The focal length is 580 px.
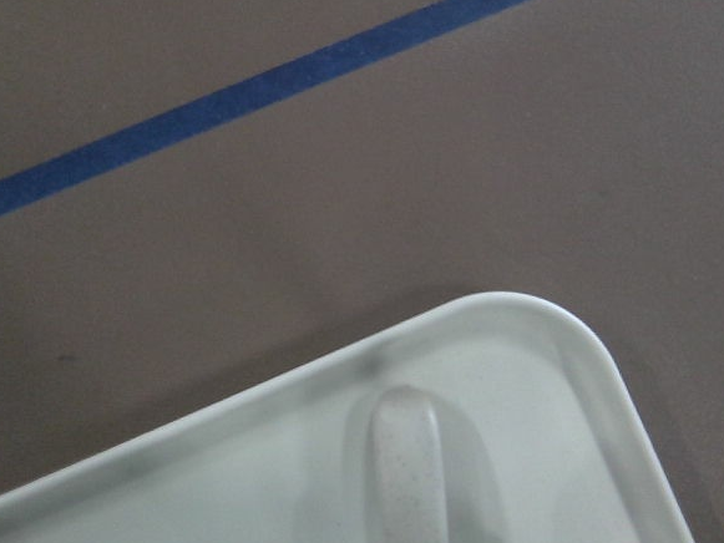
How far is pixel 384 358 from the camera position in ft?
0.540

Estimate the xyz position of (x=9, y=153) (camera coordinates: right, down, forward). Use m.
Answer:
(-0.103, -0.034, 0.170)

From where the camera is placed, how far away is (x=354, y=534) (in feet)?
0.527

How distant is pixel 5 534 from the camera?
0.519ft

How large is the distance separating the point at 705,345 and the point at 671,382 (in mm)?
15

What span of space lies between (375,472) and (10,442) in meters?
0.104

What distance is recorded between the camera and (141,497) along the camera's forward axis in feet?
0.525

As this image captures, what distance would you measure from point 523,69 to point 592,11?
0.092 ft

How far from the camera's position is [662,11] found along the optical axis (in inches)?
6.97

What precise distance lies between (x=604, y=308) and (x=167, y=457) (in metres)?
0.132

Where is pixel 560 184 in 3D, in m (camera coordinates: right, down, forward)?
(0.059, -0.026, 0.172)

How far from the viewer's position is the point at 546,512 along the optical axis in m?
0.162

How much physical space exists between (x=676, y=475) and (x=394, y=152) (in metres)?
0.124

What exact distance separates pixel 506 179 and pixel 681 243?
0.180 ft

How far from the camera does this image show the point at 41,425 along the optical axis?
0.163 meters

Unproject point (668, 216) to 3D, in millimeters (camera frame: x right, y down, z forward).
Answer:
(91, -16, 172)

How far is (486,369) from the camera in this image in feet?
0.543

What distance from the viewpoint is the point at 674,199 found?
172 mm
